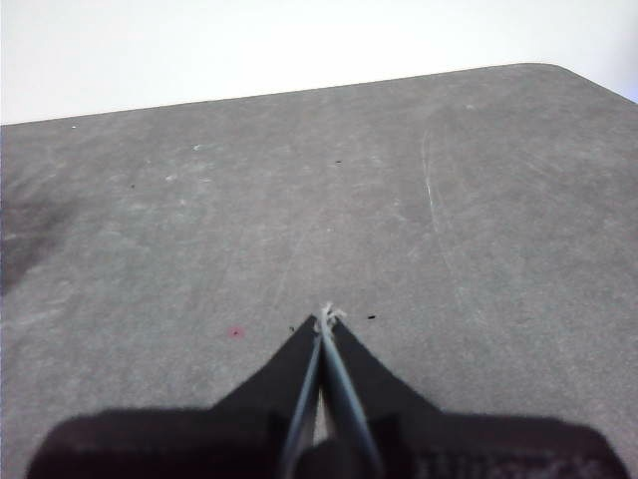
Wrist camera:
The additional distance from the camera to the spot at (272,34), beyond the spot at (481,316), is 0.374 metres.
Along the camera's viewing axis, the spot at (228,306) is 0.312 metres out.
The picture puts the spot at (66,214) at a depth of 0.442 metres.
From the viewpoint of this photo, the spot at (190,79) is 0.687 metres away.
